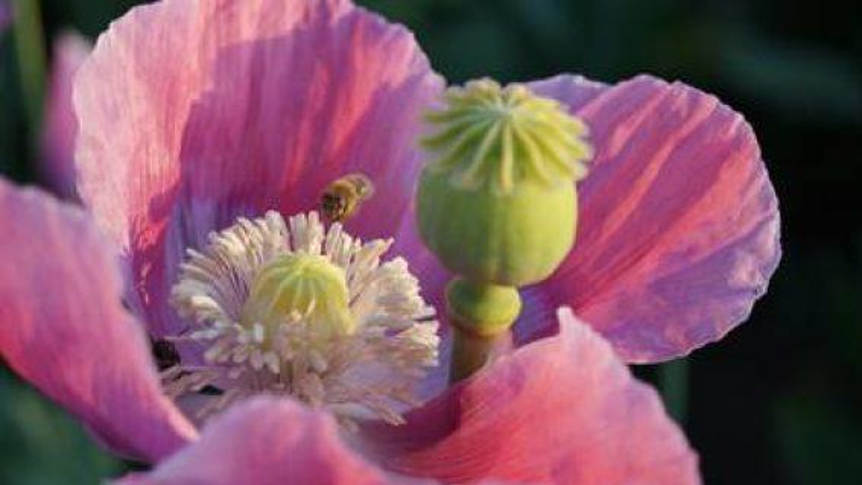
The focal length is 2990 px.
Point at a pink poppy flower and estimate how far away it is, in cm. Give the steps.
Pixel: (61, 116)
Endpoints: (57, 193), (69, 32)
Apparent size = √((69 - 57)² + (193 - 32)²) = 161 px
Actual size ≈ 3.7 cm
Depth = focal length × actual size / apparent size = 2990 × 3.7 / 161 = 68.7 cm
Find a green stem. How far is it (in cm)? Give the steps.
Pixel: (479, 323)
Endpoints: (461, 379), (490, 285)
Apparent size = √((490 - 461)² + (379 - 285)²) = 98 px
Actual size ≈ 1.5 cm
Depth = focal length × actual size / apparent size = 2990 × 1.5 / 98 = 45.8 cm
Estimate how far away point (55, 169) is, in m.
0.686
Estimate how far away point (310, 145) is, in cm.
52.5
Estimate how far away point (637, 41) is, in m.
0.902
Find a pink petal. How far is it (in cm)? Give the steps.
Pixel: (662, 219)
Endpoints: (659, 359), (668, 85)
Apparent size = √((668 - 659)² + (359 - 85)²) = 274 px
Actual size ≈ 4.6 cm
Depth = focal length × actual size / apparent size = 2990 × 4.6 / 274 = 50.2 cm
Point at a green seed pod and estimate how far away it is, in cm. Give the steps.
Pixel: (500, 183)
Endpoints: (497, 283), (503, 88)
Apparent size = √((503 - 497)² + (283 - 88)²) = 195 px
Actual size ≈ 2.9 cm
Depth = focal length × actual size / apparent size = 2990 × 2.9 / 195 = 44.5 cm
